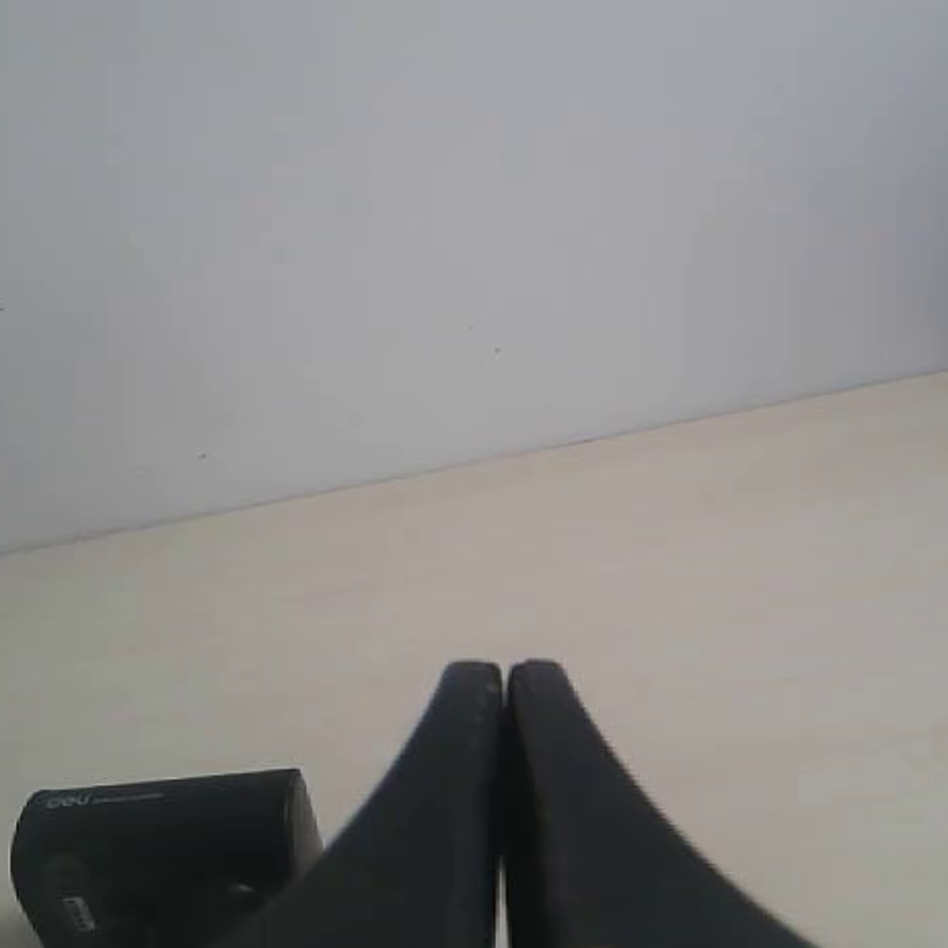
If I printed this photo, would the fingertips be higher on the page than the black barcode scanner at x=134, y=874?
yes
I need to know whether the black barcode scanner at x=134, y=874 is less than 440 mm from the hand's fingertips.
yes
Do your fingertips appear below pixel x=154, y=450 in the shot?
yes
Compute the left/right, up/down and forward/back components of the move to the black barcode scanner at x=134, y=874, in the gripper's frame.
113 mm to the left / 166 mm down / 156 mm forward
